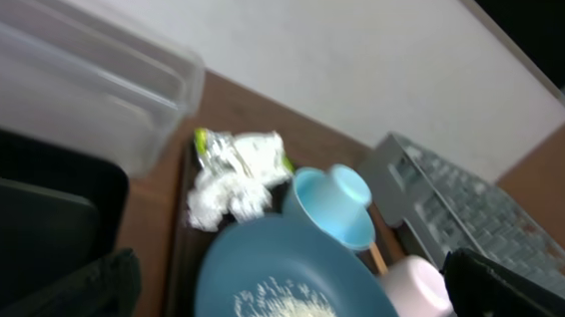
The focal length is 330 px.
In this picture, how far from the camera is the surface at (x=22, y=10) in mm?
Answer:
around 323 millimetres
distance camera the surface at (x=101, y=130)
Report lengths in mm.
Answer:
around 274 millimetres
depth from camera for the surface at (x=116, y=2)
Report lengths in mm.
Answer:
around 472 millimetres
Calculate the distance from the surface at (x=242, y=49) to the surface at (x=208, y=89). Report lengths in mm.
Answer:
around 97 millimetres
Depth of the surface at (x=82, y=78) from the viewer in mm?
Answer:
around 241 millimetres
the surface at (x=208, y=89) or the surface at (x=55, y=208) nearer to camera
Answer:
the surface at (x=55, y=208)
